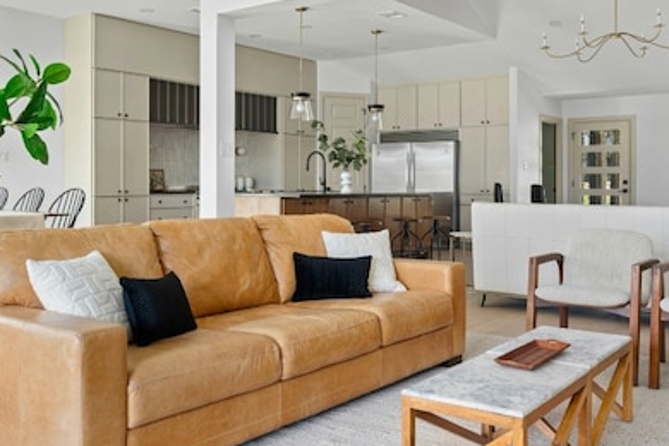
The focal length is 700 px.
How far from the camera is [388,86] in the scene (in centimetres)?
1087

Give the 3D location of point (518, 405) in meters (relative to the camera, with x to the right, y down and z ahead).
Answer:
(0.55, 0.54, 2.08)

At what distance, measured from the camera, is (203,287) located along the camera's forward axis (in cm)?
339

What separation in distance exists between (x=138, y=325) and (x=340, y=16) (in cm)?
526

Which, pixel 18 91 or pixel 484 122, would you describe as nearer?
pixel 18 91

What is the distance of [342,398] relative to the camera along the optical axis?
3.16 m

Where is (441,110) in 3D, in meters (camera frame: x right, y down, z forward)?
(1.61, -1.68, 10.40)

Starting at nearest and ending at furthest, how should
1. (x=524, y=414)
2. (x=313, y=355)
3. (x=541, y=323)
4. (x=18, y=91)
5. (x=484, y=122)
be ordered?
(x=524, y=414), (x=18, y=91), (x=313, y=355), (x=541, y=323), (x=484, y=122)

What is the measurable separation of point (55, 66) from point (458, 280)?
2.33m

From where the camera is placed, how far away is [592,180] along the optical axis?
11294mm

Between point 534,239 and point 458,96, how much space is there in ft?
17.0

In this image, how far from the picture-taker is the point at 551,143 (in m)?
11.3

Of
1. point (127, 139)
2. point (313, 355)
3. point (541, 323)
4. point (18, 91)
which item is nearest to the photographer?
point (18, 91)

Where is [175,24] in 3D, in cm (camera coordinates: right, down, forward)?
(-188, -236, 838)

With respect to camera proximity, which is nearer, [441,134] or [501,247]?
[501,247]

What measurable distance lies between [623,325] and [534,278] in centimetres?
146

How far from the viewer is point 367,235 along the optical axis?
161 inches

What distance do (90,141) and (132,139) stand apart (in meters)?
0.52

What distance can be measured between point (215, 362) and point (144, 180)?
20.3 ft

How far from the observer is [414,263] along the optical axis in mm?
3974

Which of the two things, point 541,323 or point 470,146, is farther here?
point 470,146

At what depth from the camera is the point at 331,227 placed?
13.9 feet

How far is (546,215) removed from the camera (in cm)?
539
